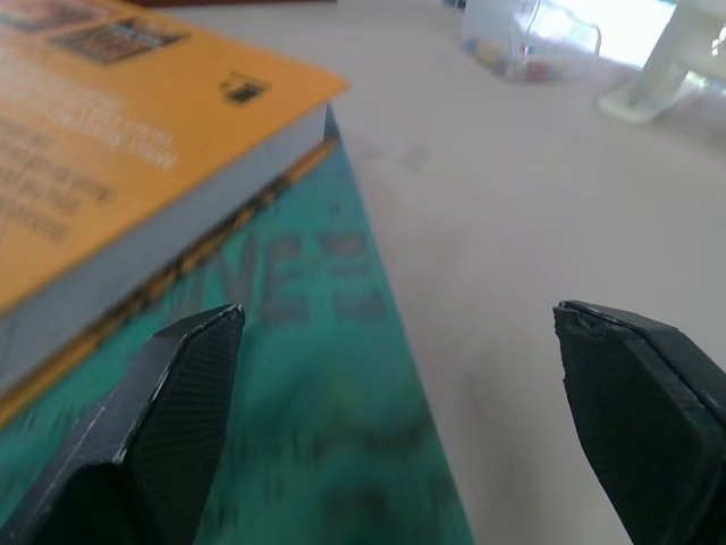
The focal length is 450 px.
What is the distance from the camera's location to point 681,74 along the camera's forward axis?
0.359 m

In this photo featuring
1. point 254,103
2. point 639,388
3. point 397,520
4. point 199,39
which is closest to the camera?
point 639,388

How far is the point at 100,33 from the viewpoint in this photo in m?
0.181

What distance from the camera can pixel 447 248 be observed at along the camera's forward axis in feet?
0.666

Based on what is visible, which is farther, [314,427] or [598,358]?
[314,427]

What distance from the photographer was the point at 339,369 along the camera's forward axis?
0.386ft

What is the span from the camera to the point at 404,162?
254 mm

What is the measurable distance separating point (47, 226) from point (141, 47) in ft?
0.371

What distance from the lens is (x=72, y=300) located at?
4.27 inches

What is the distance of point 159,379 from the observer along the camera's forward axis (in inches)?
2.54

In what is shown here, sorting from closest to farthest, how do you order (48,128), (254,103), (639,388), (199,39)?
(639,388) < (48,128) < (254,103) < (199,39)

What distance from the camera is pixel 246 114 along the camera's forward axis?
149mm

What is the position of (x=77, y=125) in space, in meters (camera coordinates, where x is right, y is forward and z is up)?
(-0.083, 0.132, 0.045)

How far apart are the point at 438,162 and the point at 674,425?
0.712 feet

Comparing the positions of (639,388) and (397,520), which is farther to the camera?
(397,520)

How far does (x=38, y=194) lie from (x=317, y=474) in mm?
94

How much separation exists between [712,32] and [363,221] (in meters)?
0.282

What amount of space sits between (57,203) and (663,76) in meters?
0.445

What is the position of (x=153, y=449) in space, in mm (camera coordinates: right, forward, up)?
(-27, 60, -24)

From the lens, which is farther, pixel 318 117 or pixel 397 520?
pixel 318 117

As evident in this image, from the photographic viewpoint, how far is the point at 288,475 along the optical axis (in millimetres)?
97

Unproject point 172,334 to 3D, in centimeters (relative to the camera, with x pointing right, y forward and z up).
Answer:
(-3.1, 7.6, -1.0)

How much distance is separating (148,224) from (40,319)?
3.3 centimetres
